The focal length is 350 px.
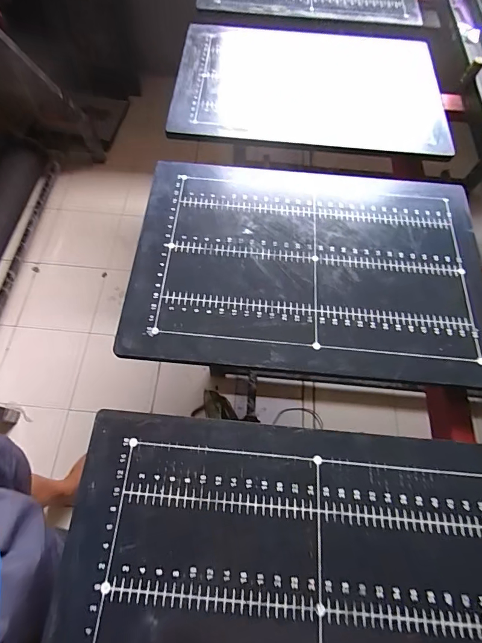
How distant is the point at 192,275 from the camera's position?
0.589 meters

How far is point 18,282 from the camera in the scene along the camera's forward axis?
158.6cm

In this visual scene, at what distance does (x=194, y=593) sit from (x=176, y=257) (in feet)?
1.538

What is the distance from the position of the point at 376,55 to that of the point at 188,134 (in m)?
0.586

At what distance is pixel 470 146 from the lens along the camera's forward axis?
0.852 m

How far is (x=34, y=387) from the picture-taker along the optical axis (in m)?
1.400

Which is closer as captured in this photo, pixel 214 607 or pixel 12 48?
pixel 214 607

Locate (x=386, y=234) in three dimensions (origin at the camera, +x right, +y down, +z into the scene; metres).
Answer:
(0.264, -0.161, 0.648)

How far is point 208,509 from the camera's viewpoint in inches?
18.05

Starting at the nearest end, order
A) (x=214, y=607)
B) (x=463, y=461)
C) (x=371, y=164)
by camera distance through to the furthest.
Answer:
(x=214, y=607) < (x=463, y=461) < (x=371, y=164)

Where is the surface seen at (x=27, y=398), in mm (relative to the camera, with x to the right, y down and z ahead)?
(-837, 299, 1373)

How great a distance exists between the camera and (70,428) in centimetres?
133.3

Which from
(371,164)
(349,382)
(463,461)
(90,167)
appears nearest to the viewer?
(463,461)

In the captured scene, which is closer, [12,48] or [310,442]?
[310,442]

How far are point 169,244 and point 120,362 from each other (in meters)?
0.960

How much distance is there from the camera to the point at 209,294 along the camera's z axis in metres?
0.577

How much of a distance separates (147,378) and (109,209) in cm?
93.8

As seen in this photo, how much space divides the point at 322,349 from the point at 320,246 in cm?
19.2

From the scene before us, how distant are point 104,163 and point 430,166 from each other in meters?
1.742

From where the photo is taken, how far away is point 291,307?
0.573 metres

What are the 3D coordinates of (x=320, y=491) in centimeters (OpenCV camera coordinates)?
(10.3, 22.0, 47.5)

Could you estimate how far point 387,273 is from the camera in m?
0.612
